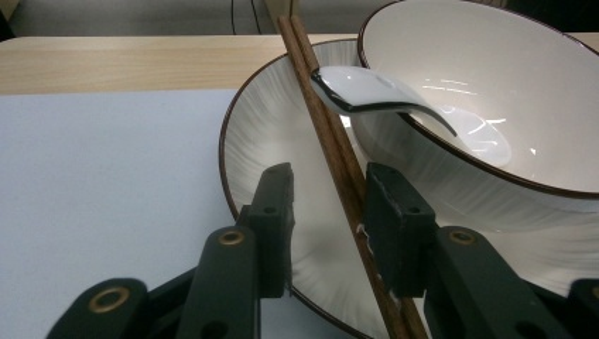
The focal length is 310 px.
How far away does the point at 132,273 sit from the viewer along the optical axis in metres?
0.126

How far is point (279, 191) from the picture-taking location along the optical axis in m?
0.086

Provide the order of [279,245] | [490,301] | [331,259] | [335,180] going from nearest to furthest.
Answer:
[490,301] < [279,245] < [335,180] < [331,259]

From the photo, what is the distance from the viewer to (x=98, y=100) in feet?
0.604

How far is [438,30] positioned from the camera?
147mm

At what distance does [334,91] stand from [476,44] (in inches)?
4.60

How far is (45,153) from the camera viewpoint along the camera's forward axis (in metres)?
0.156

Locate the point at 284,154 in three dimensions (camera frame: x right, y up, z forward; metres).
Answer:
(-0.007, 0.008, 0.163)

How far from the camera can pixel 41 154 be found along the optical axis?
0.156 meters

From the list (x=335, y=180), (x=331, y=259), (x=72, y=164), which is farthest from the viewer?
(x=72, y=164)

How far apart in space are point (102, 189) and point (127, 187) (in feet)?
0.038

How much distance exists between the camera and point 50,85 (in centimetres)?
22.5

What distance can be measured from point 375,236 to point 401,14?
110 millimetres

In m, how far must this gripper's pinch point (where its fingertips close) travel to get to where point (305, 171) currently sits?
0.047

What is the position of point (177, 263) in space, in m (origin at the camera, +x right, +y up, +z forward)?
(-0.052, -0.041, 0.131)

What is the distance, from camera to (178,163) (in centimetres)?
16.2

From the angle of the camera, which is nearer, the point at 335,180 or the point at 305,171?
the point at 335,180

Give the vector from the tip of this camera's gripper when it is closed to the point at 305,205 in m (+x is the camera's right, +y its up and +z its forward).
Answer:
(-0.007, -0.011, 0.035)

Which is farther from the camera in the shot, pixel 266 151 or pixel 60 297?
pixel 266 151

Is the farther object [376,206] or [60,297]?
[60,297]

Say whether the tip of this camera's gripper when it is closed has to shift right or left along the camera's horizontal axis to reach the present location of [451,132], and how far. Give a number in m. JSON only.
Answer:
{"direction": "right", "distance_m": 0.043}

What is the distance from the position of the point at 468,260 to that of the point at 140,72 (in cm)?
26.2

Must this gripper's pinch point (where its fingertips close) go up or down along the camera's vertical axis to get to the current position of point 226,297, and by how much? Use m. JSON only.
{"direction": "down", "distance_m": 0.017}

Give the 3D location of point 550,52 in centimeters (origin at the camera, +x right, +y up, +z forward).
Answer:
(11.7, 5.4, 14.1)

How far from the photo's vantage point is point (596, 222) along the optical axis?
0.133 m

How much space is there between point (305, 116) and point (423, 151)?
96 millimetres

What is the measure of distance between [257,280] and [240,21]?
1404 millimetres
